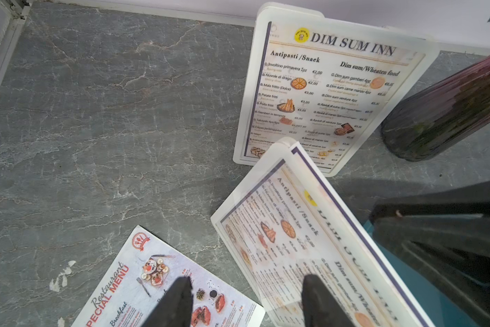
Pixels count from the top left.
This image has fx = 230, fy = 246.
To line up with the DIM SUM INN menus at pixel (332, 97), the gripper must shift right.
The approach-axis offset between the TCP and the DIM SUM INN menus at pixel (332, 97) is 19.7 centimetres.
